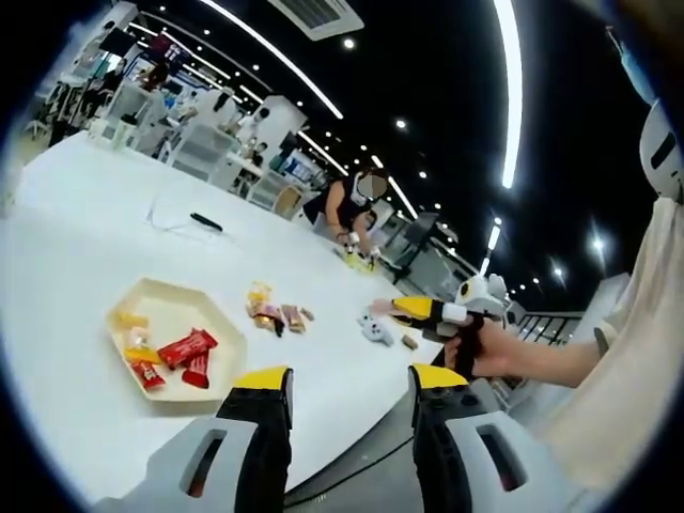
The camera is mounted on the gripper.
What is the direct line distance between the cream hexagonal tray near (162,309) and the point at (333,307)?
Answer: 55.1 centimetres.
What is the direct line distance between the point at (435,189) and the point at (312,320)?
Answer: 511.9 centimetres.
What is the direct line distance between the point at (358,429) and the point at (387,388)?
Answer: 20.0 centimetres.
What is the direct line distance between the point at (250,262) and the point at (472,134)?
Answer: 349.2 centimetres.
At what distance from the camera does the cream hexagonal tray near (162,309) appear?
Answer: 25.6 centimetres.
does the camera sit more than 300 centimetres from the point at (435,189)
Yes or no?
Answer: Yes.
